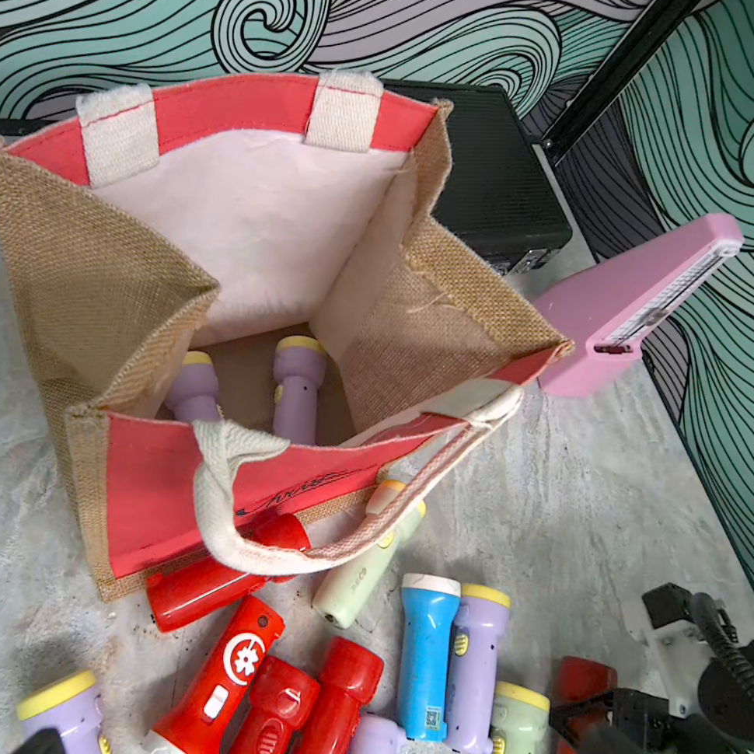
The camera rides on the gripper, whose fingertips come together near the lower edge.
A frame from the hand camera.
### how far left-right is the tote bag at (102, 294) relative to the hand
A rough figure will do.
112 millimeters to the left

### Quick one: in the hand's frame, is the tote bag at (102, 294) up or down from the tool line, and how far? A rough figure will do.
32 millimeters up

### How much more must the gripper move forward for its fingers to be level with the tote bag at (102, 294)? A rough figure will do.
210 millimeters

